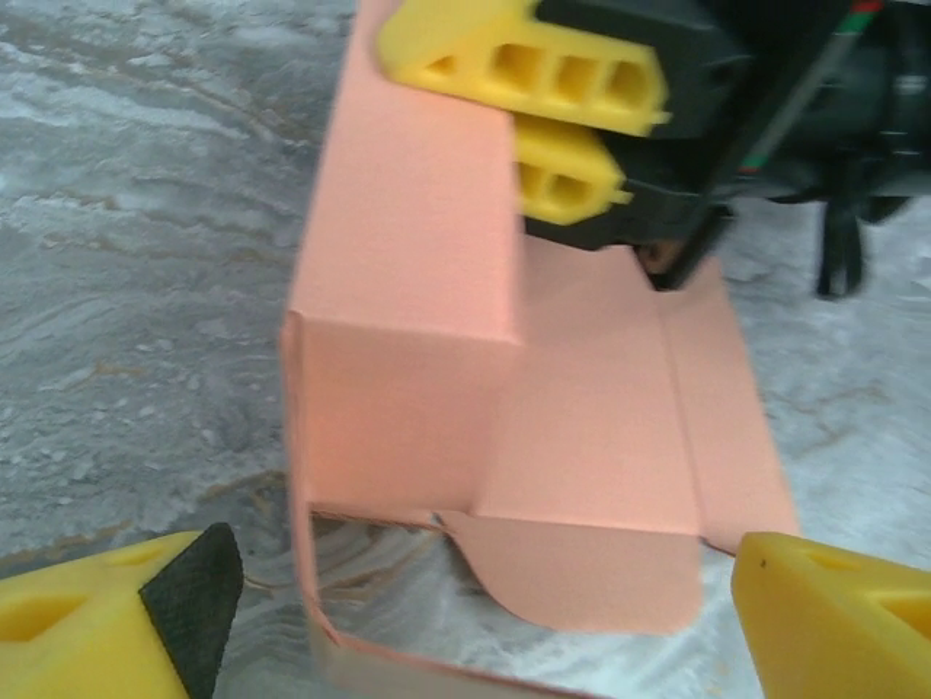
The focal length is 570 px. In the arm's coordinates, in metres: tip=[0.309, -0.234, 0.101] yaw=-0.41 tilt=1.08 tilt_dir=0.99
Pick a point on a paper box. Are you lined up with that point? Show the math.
Paper box: pixel (568, 423)
Going straight down, the gripper lands at: (390, 641)
Error right in the picture ≈ 0.061 m
Error up in the picture ≈ 0.078 m
Picture right, in the arm's axes = (cos(yaw), sin(yaw)) = (cos(-0.41), sin(-0.41)) = (0.917, -0.399)
Picture up, in the arm's axes = (-sin(yaw), cos(yaw)) = (0.399, 0.917)
Move = error right · picture right + error up · picture up = 0.061 · (0.917, -0.399) + 0.078 · (0.399, 0.917) = (0.087, 0.047) m
New position = tip + move = (0.309, -0.234) + (0.087, 0.047) = (0.396, -0.187) m
Distance to move = √(0.087² + 0.047²) = 0.099 m
Lined up (within 0.02 m)? 0.099 ≥ 0.02, so no
